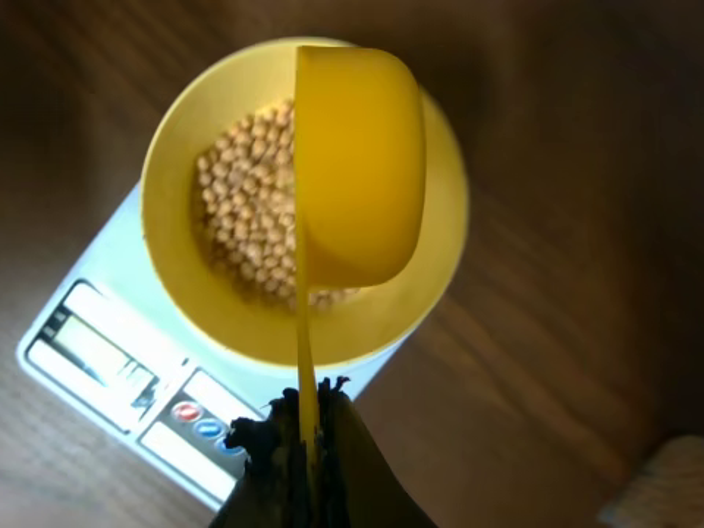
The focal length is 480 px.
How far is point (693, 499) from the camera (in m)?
0.231
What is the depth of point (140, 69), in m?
0.245
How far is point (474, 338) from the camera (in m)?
0.267
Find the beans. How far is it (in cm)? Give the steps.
Location: (245, 198)
Edges: (244, 118), (246, 290)
Size in the image = sqrt((246 - 244)**2 + (290 - 118)**2) = 172 px
True size ~ 7.4 cm
Depth = focal length * true size / size in the image = 480 * 7.4 / 172 = 20.7 cm
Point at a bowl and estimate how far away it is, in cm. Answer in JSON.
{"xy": [442, 220], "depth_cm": 18.3}
